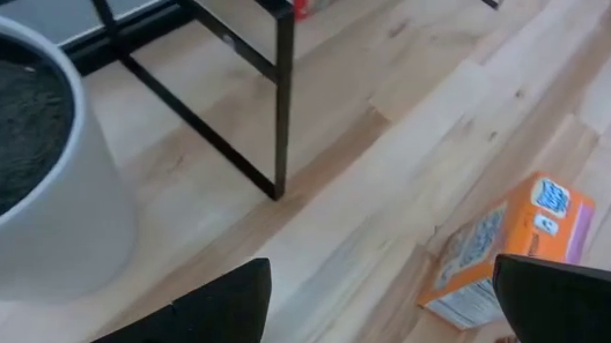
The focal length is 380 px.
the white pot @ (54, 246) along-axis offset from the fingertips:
65mm
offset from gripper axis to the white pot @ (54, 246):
left: 151mm; down: 22mm
